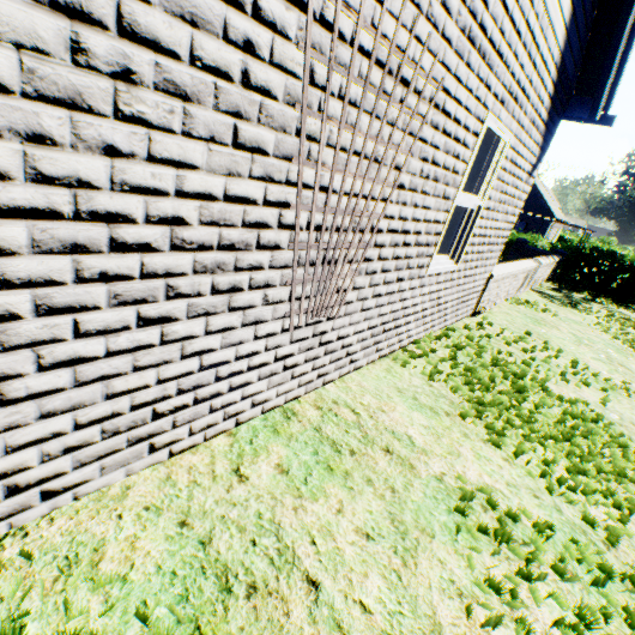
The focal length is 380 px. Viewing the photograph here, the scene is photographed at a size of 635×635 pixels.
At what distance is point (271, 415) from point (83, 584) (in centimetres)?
155

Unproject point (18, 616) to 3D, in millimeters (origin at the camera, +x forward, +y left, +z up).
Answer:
(1272, 1041, -1042)

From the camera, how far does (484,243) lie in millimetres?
5557

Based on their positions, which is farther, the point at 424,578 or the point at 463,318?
the point at 463,318

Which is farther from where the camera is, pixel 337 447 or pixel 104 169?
pixel 337 447

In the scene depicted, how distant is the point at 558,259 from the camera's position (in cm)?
1362

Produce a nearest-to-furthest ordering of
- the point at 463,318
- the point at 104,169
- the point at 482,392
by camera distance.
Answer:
the point at 104,169 → the point at 482,392 → the point at 463,318

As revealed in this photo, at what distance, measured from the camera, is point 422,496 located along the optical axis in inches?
95.6

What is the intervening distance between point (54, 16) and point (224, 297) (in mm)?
1225

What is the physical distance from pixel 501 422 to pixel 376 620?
98.6 inches

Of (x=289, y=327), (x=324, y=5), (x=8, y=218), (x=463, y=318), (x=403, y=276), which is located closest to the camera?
(x=8, y=218)

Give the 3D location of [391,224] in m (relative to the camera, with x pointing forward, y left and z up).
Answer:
(3.13, -0.59, 0.74)

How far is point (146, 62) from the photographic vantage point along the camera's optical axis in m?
1.29

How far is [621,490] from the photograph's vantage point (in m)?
3.28

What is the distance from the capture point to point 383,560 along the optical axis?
6.27 ft

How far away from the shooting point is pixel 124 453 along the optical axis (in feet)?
6.33

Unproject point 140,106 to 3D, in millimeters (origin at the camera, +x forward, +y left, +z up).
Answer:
(1333, 612, 728)

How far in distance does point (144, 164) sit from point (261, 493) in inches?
68.4

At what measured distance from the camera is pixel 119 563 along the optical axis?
1.54 meters

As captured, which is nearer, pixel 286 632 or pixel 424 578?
pixel 286 632

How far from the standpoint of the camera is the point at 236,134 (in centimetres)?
168

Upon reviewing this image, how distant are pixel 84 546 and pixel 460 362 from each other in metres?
4.04

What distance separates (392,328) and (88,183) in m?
3.33
